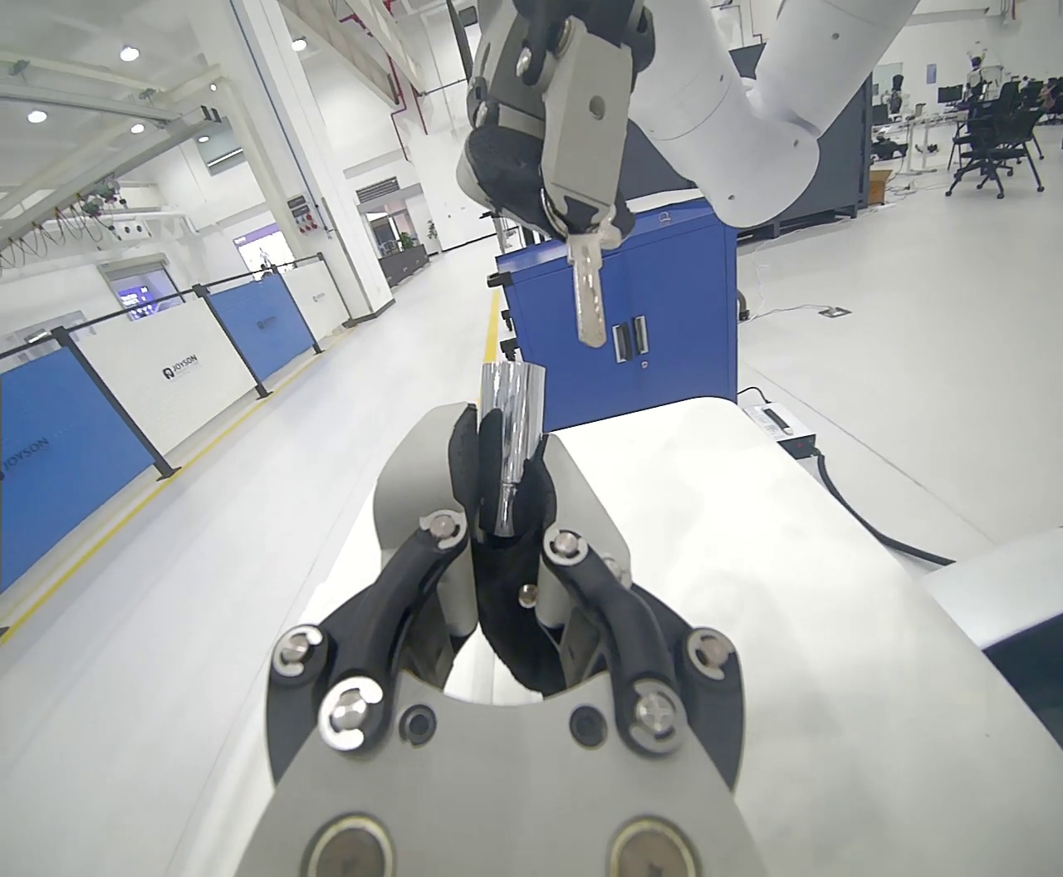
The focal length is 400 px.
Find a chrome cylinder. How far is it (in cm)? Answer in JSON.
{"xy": [511, 388], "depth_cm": 11.6}
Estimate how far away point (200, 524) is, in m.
2.078
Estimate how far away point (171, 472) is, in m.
2.805
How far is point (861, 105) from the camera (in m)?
3.239
